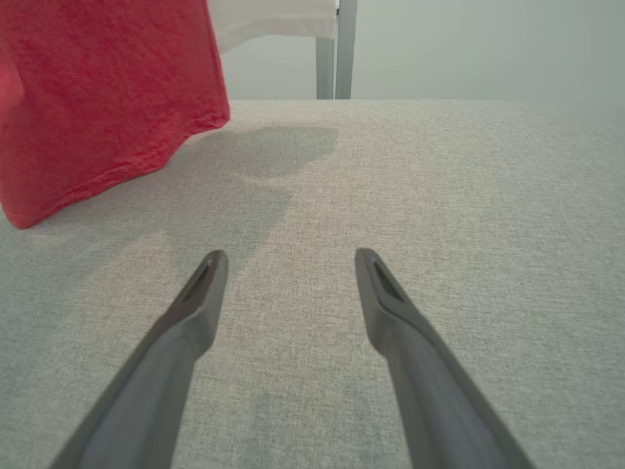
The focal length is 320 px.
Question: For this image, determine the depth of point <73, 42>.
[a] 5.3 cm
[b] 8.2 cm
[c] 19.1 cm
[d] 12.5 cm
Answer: [c] 19.1 cm

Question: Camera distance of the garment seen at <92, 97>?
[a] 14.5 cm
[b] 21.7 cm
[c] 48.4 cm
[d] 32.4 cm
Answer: [b] 21.7 cm

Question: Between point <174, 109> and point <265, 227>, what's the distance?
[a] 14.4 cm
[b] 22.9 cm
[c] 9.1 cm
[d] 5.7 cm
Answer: [a] 14.4 cm

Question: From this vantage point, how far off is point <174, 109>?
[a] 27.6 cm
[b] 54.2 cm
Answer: [a] 27.6 cm

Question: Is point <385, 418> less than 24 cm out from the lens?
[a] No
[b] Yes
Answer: [b] Yes

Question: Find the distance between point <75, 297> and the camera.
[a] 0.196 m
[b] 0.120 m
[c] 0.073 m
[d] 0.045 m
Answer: [a] 0.196 m

